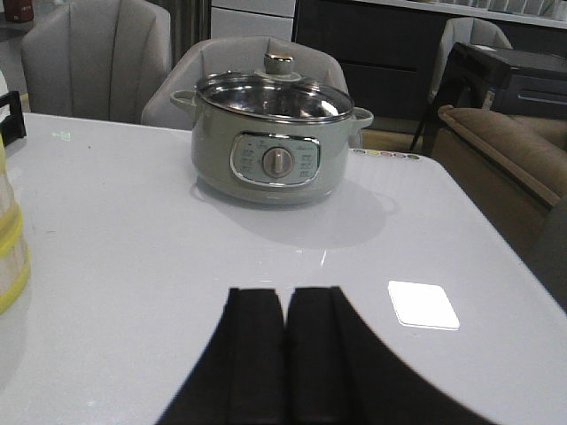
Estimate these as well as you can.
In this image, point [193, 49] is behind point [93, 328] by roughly 60.8 centimeters.
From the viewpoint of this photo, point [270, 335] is 9.8 centimeters away.
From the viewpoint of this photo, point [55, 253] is 48.7 centimeters away.
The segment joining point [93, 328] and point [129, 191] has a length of 26.9 centimeters.
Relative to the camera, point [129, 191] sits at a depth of 62.9 centimeters.
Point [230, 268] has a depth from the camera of 49.9 centimeters.
